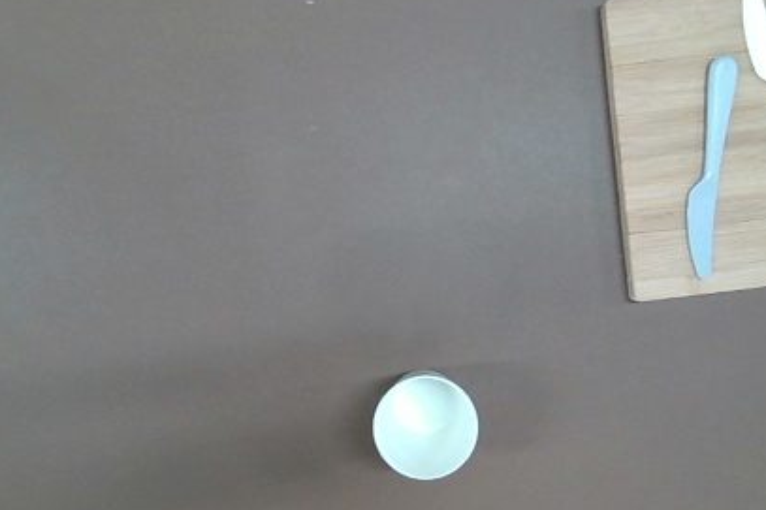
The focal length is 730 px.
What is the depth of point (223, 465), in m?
0.611
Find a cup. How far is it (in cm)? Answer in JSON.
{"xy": [426, 418], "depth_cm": 54.0}
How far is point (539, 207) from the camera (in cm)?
58.8
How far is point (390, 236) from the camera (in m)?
0.591
